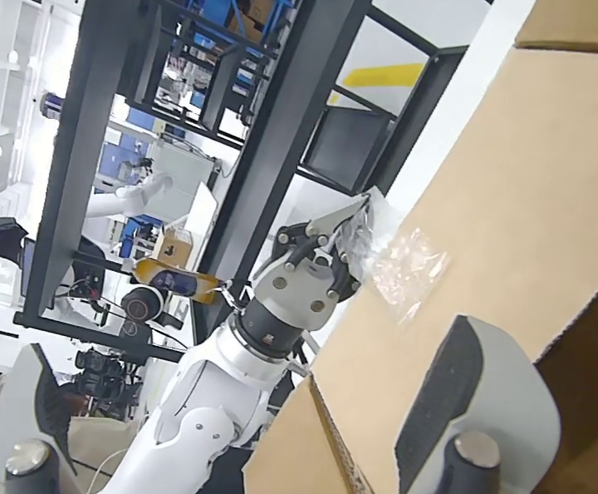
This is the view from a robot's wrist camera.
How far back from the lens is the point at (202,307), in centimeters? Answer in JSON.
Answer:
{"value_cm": 90.5}
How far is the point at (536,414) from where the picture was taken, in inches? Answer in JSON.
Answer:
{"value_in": 3.0}
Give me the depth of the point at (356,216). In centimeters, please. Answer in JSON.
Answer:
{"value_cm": 34.3}
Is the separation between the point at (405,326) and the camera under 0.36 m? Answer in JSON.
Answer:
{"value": true}
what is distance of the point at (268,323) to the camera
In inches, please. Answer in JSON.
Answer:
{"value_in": 13.9}
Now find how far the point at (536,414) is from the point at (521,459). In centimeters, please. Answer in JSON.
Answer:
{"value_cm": 0.9}
